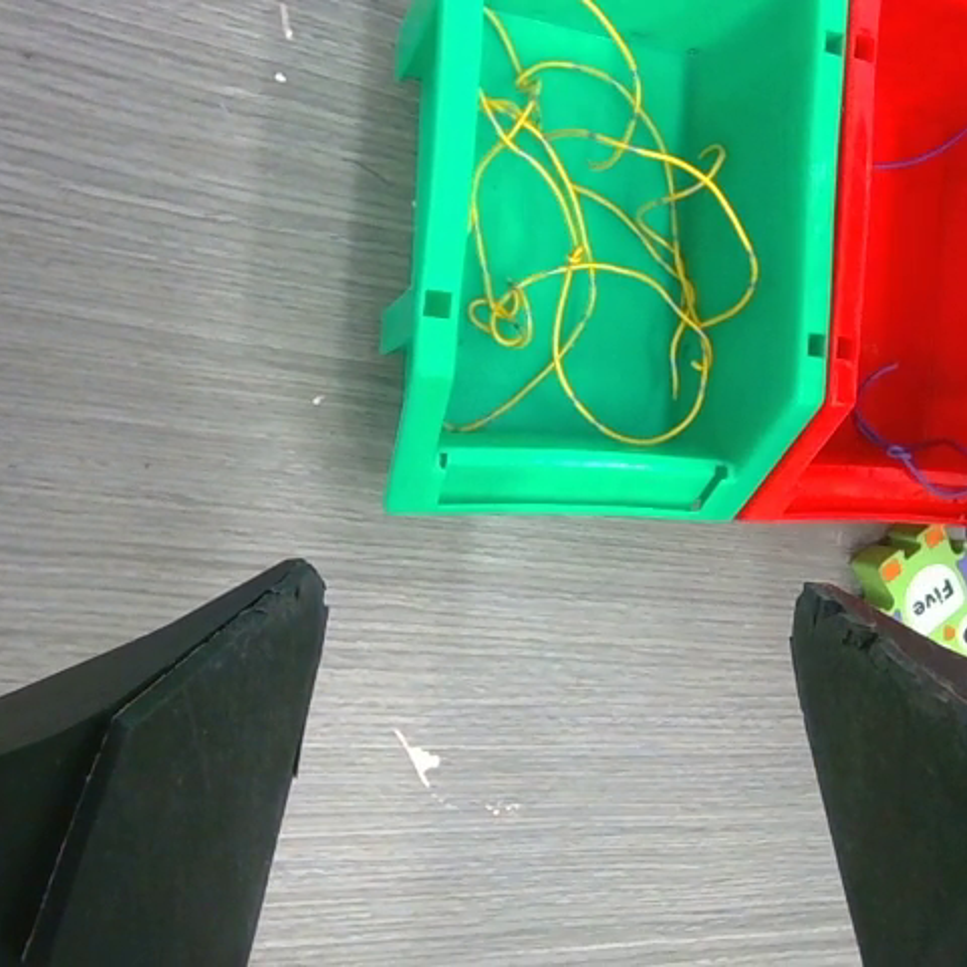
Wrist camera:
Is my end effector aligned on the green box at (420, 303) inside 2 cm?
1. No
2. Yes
1.
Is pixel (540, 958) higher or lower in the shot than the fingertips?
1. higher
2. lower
2.
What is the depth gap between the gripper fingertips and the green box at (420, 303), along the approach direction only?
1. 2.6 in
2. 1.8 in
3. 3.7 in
3.
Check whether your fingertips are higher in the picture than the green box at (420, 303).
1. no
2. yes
1.
